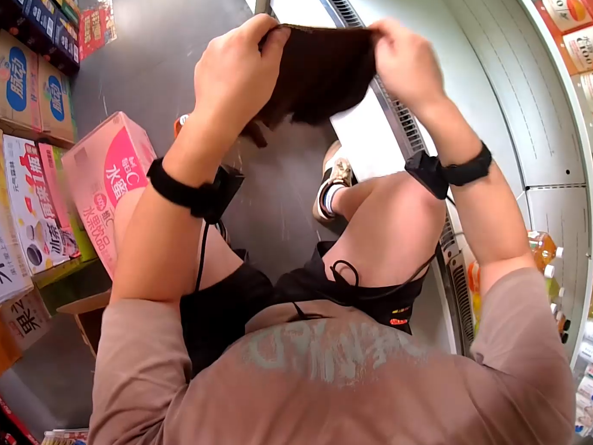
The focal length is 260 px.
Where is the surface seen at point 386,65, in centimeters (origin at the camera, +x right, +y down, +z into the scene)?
(9.8, -17.0, 23.8)

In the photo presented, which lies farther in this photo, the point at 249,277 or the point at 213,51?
the point at 249,277

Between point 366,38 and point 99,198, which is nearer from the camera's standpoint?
point 366,38

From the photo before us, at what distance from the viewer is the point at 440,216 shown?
38.8 centimetres

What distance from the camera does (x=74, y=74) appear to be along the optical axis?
66.0 centimetres

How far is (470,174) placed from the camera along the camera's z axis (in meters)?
0.245

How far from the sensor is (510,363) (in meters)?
0.167

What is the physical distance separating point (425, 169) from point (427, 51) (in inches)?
5.68

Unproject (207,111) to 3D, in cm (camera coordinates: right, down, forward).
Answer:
(-7.9, -9.7, 20.9)

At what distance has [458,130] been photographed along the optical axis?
22.7 cm

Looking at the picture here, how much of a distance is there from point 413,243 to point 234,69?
350mm

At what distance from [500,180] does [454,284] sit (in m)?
0.432

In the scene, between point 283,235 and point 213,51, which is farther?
point 283,235

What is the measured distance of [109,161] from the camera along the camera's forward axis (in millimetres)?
558

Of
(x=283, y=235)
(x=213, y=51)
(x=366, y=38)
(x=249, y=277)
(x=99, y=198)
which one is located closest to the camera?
(x=213, y=51)

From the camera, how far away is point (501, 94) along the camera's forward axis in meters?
0.585

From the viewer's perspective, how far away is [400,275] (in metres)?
0.410

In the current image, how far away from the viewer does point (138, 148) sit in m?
0.590

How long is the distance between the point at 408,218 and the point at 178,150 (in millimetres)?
330

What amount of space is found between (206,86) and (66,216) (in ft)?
2.172

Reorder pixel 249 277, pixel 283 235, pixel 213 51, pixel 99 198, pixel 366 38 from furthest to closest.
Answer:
1. pixel 283 235
2. pixel 99 198
3. pixel 249 277
4. pixel 366 38
5. pixel 213 51

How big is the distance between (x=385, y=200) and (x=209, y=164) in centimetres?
29.9

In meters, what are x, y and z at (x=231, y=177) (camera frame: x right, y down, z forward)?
(-0.076, -0.052, 0.302)
